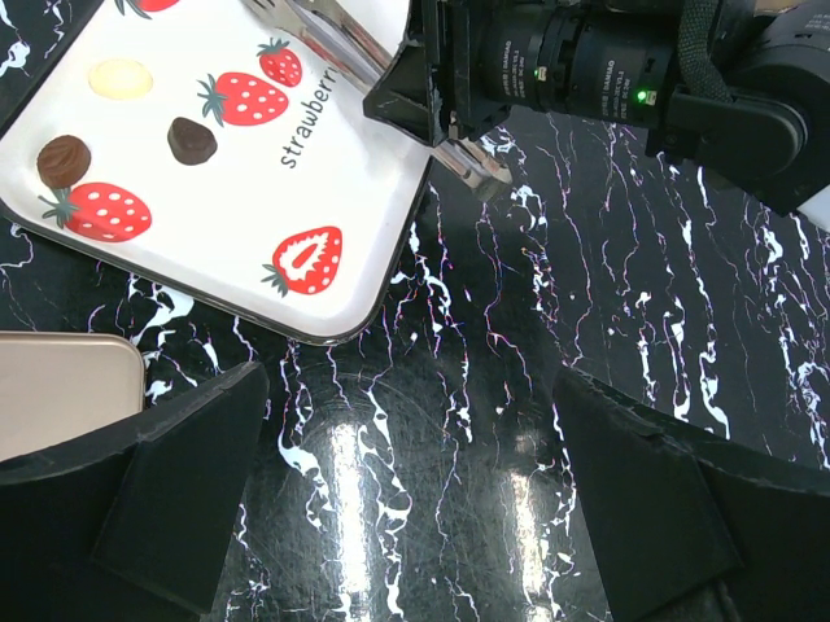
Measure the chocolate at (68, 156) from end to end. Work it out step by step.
True size: about 3.6 cm
Edges: (43, 182), (82, 142)
Apparent size = sqrt((82 - 43)^2 + (182 - 142)^2) = 56 px
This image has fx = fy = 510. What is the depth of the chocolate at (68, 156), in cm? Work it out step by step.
Distance = focal length * true size / apparent size = 510 * 3.6 / 56 = 32.8 cm
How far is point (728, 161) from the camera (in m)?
0.223
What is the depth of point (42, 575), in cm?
6.3
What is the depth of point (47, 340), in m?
0.303
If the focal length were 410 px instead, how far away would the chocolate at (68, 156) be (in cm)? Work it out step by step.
Distance = focal length * true size / apparent size = 410 * 3.6 / 56 = 26.4 cm
